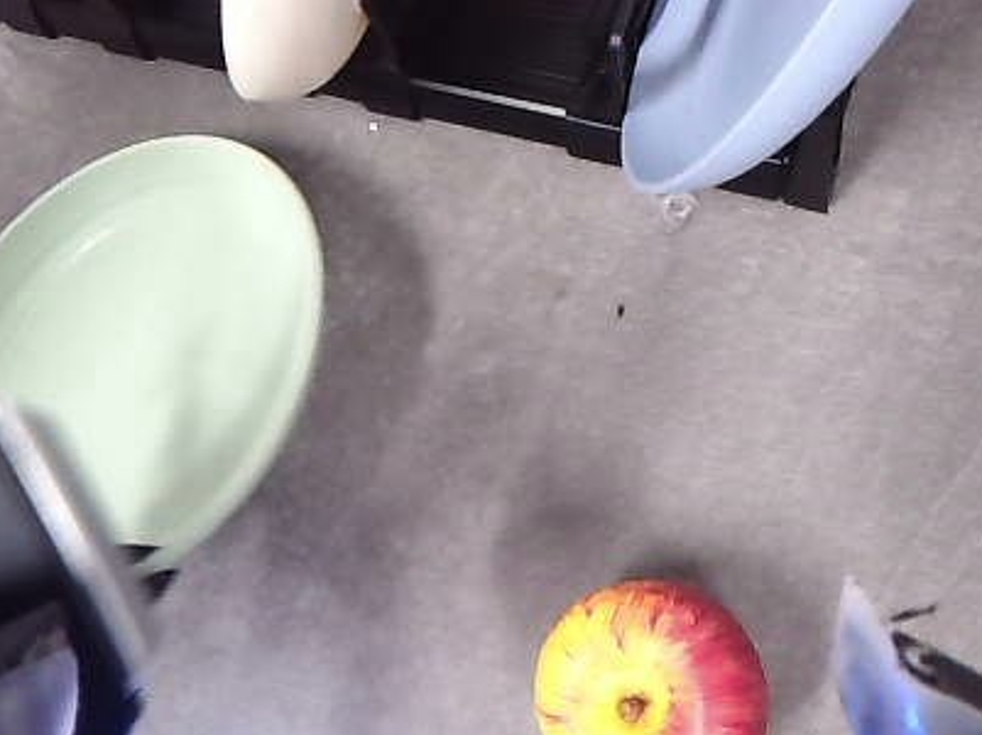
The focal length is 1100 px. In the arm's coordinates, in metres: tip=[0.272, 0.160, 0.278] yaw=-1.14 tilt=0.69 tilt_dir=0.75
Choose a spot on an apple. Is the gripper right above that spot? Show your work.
Apple: at (650, 699)
Where the gripper would land: (633, 698)
Error right in the picture ≈ 0.004 m
Error up in the picture ≈ 0.000 m
Picture right, in the arm's axes = (cos(yaw), sin(yaw)) = (cos(-1.14), sin(-1.14)) = (0.418, -0.909)
Picture up, in the arm's axes = (-sin(yaw), cos(yaw)) = (0.909, 0.418)
Move = error right × picture right + error up × picture up = 0.004 × (0.418, -0.909) + 0.000 × (0.909, 0.418) = (0.002, -0.004) m
Goal = tip + move = (0.272, 0.160) + (0.002, -0.004) = (0.274, 0.156) m
Distance to move = √(0.002² + (-0.004)²) = 0.004 m
Lined up (within 0.02 m)? 0.004 < 0.02, so yes
